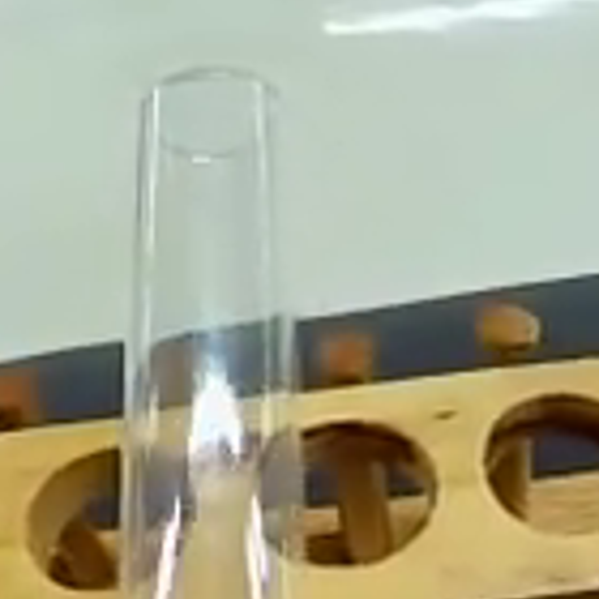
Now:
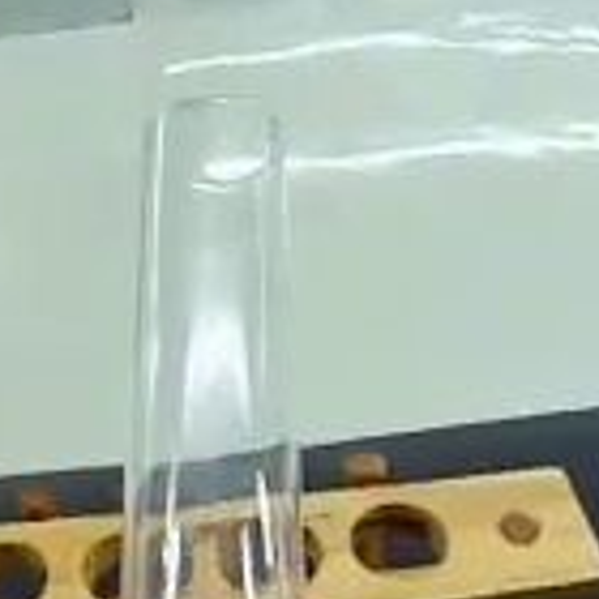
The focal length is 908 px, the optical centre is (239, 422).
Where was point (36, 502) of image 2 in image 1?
[5, 399]
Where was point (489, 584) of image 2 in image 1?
out of view
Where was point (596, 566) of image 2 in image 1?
out of view
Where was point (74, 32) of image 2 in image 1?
out of view
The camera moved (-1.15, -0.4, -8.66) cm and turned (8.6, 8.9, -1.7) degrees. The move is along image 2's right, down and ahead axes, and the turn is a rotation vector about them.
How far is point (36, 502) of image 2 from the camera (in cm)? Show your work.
Same point in image 1: (5, 399)
Lens distortion: small
With the camera's turn undone = (5, 399) rotated by (-8.6, -8.9, 1.7) degrees = (-157, 529)
Shift in x = -157 - 36 = -193 px
Pixels from centre = -157 - 239 = -396 px
Depth = (focal length * move right - pixels from centre * move ahead) / shift = (908 * (-1.15) - (-396) * (-8.66)) / (-193) = (-1044.2 - 3429.36) / (-193) = -4473.56 / (-193) = 23.2 cm
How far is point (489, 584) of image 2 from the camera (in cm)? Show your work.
Same point in image 1: out of view, so can't triangulate
Depth by eye: about 18.8 cm
